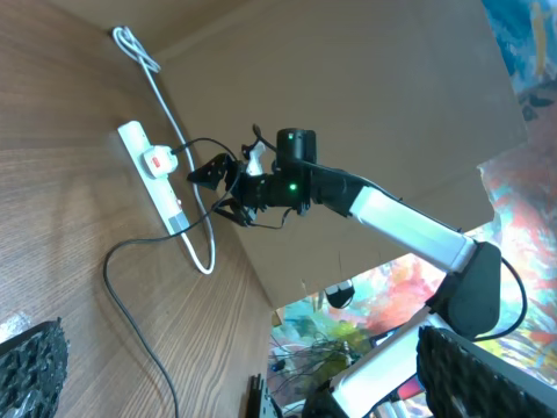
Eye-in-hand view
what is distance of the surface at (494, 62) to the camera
Approximately 37.2 in
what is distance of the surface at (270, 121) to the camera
Approximately 38.7 in
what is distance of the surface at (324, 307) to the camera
Approximately 109.8 in
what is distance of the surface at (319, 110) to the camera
Approximately 38.3 in
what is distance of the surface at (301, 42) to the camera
Approximately 36.8 in
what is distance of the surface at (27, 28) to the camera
Approximately 18.4 in
